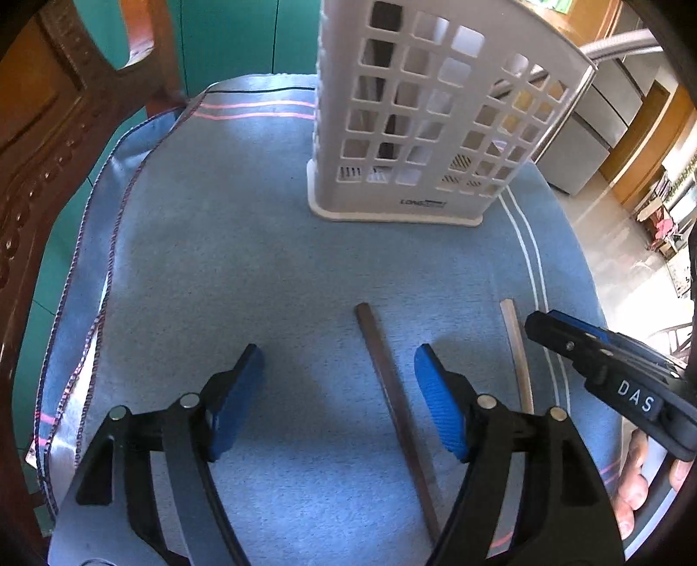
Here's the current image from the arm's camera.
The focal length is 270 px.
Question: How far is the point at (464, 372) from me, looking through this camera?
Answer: Close to 12.9 cm.

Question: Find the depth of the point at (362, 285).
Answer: Its depth is about 14.6 cm.

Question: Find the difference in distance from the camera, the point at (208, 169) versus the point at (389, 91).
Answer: Around 6.7 cm deeper.

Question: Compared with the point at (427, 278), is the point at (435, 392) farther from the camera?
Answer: no

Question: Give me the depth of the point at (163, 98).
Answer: Around 15.5 cm.

